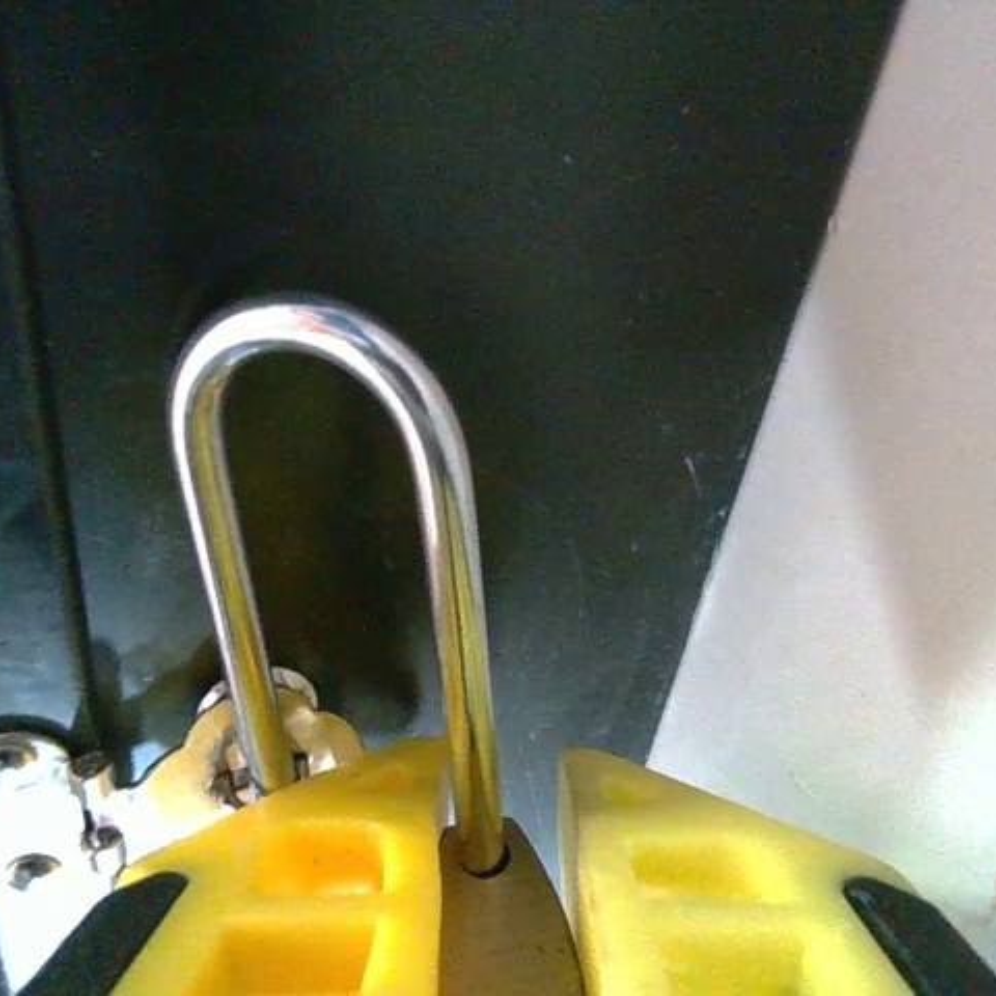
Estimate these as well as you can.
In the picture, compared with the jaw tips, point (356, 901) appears lower.
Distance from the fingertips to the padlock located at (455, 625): 0.028 m.
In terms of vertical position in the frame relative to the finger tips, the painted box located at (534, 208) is further up.
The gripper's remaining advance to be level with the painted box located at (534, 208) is 0.011 m.
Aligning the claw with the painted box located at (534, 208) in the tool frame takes 0.001 m right and 0.062 m up.
